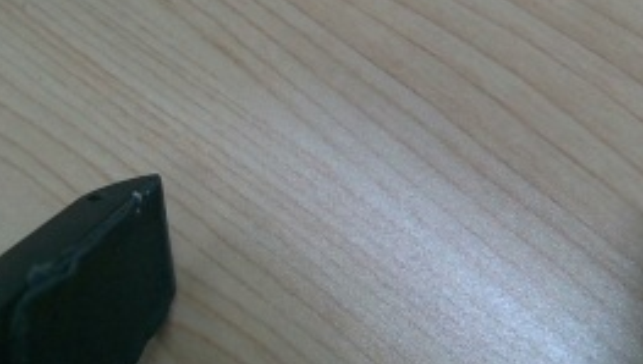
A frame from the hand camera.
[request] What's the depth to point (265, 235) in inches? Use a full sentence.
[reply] From the lens, point (265, 235) is about 4.1 in away.
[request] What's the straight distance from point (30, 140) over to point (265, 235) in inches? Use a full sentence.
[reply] The real-world distance between point (30, 140) and point (265, 235) is approximately 2.2 in.
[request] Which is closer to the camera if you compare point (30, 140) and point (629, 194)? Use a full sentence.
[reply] Weighing point (30, 140) against point (629, 194) for camera distance, the nearer is point (629, 194).
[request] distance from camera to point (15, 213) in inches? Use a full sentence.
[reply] Point (15, 213) is at a depth of 4.4 in.
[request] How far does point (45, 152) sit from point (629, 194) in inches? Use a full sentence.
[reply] In the real scene, point (629, 194) and point (45, 152) are separated by 4.7 in, point to point.
